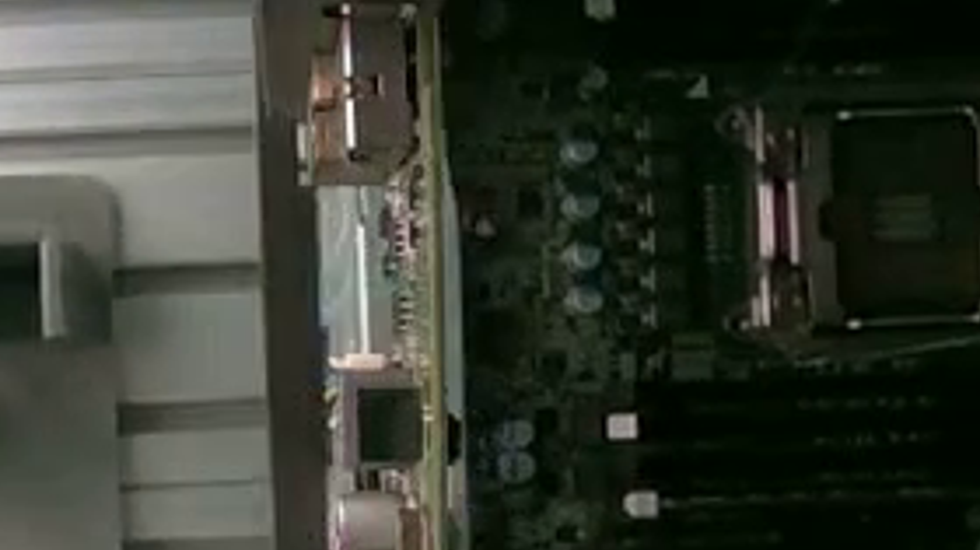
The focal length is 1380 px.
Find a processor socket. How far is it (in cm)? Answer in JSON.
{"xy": [904, 194], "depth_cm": 38.6}
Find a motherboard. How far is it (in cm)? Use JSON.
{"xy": [918, 275], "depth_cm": 38.7}
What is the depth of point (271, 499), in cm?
40.6
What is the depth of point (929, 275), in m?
0.387
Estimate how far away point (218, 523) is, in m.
0.406
